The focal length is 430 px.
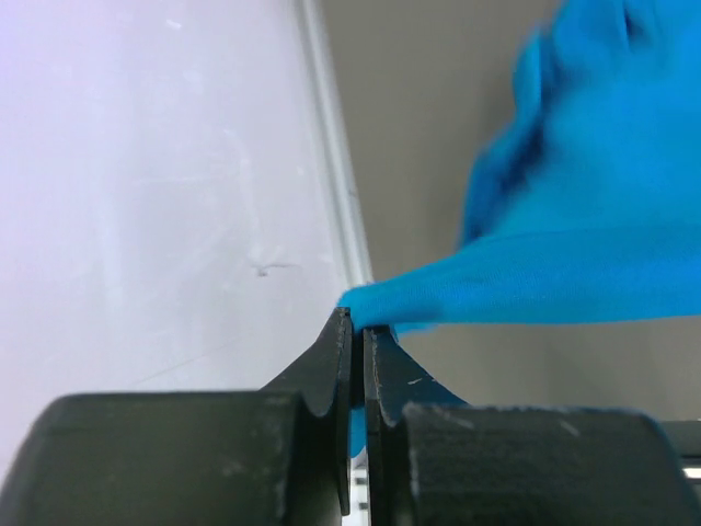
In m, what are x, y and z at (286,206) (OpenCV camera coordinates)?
(-0.088, -0.072, 0.540)

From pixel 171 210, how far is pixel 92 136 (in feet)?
0.28

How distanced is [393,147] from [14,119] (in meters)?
0.38

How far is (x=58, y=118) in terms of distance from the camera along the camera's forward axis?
31.2 centimetres

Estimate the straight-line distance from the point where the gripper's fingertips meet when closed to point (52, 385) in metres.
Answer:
0.24

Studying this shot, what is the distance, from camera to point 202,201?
0.42 m

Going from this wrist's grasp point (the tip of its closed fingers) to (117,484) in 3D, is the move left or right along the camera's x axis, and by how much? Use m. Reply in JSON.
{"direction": "left", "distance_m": 0.018}

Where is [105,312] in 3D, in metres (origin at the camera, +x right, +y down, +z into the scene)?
(-0.186, 0.036, 0.315)

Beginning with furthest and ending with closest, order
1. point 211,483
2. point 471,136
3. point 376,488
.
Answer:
point 471,136 > point 376,488 > point 211,483

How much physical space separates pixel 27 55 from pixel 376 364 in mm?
360

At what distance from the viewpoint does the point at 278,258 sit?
507 mm

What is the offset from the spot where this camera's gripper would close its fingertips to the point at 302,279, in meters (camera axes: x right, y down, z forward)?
(-0.068, 0.001, 0.390)

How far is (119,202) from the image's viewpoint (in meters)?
0.34

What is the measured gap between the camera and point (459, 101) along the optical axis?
49.7 cm

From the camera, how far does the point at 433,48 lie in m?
0.52

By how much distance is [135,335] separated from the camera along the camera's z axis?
331 millimetres

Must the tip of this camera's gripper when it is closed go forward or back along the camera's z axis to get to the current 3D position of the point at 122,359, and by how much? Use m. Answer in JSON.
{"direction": "forward", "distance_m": 0.170}

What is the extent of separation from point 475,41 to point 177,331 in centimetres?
44.7

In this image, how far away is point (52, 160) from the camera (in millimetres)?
302

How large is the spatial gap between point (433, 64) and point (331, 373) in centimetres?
51.0

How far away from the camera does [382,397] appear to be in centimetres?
7.5

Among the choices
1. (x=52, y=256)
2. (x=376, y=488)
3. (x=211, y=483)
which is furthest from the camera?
(x=52, y=256)

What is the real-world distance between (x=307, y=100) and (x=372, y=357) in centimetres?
58.6

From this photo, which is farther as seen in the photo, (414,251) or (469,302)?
(414,251)

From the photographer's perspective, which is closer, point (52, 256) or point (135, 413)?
point (135, 413)

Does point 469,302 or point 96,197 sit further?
point 96,197

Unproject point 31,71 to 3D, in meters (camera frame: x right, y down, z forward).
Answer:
(-0.231, -0.137, 0.301)
